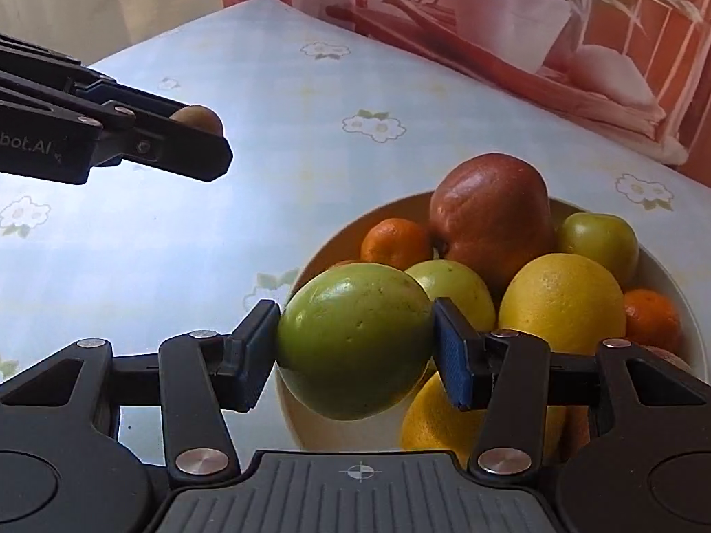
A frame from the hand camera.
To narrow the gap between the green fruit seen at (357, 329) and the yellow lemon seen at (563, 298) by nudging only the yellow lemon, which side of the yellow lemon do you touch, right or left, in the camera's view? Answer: right
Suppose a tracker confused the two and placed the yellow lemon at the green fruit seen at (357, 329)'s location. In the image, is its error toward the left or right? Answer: left
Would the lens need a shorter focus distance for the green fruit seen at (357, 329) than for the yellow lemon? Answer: yes
